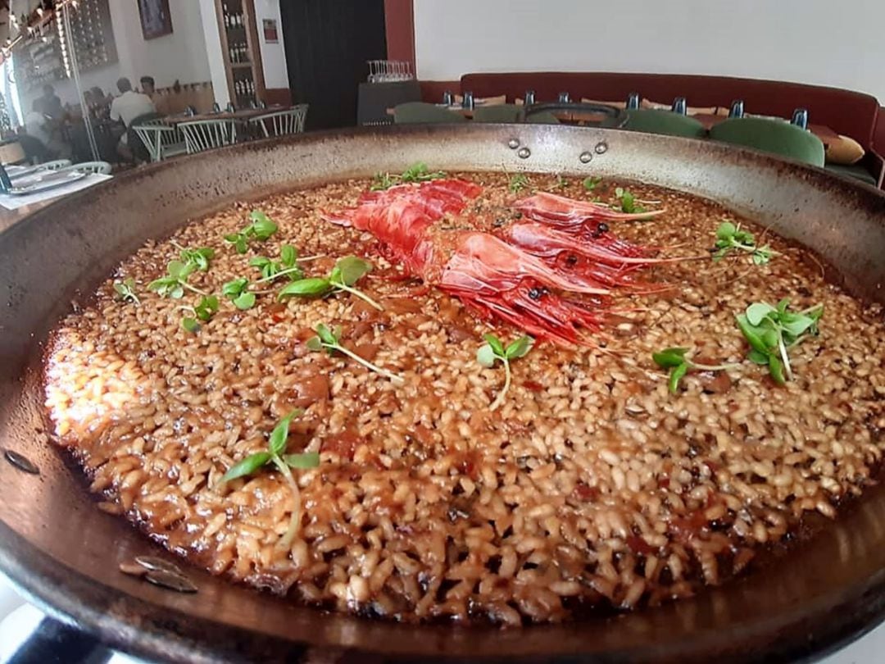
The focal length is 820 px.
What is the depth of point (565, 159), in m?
1.631
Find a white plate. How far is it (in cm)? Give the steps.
Position in the image: (44, 181)
Endpoints: (6, 192), (88, 172)
Apparent size = sqrt((88 - 6)^2 + (192 - 172)^2) = 84 px
Actual size ≈ 20.0 cm
Depth = focal length * actual size / apparent size = 820 * 20.0 / 84 = 195.2 cm
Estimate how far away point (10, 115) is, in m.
2.705
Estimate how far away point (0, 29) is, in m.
2.595
